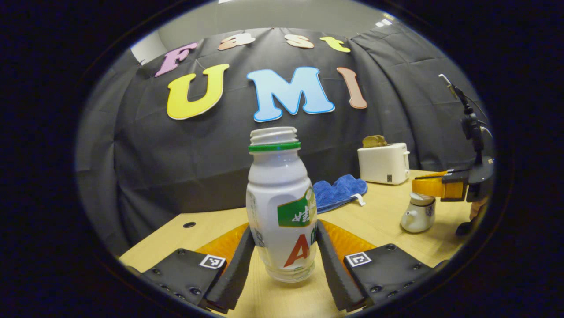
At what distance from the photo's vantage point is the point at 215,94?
1.656ft

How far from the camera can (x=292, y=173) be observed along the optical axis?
3.53 inches

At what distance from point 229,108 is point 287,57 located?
44.2 cm

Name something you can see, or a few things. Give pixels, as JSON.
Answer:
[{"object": "small white teapot", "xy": [416, 216]}, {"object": "uncapped white water bottle", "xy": [282, 207]}]

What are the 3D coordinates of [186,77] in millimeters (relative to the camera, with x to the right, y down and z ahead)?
(-521, -518, 492)

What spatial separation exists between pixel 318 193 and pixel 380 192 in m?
0.242

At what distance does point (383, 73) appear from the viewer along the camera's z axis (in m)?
0.666

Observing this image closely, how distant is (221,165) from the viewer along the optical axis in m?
0.519

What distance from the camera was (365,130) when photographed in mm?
625

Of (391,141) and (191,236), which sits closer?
(191,236)

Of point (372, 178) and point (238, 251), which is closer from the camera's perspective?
point (238, 251)

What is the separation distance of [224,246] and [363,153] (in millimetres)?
644

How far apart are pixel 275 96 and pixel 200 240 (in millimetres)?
658

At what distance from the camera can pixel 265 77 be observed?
0.528m

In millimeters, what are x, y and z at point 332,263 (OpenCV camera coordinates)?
(31, 73, 62)

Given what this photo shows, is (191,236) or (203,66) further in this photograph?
(203,66)

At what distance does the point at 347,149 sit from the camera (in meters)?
0.603

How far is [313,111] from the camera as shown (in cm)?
55.3
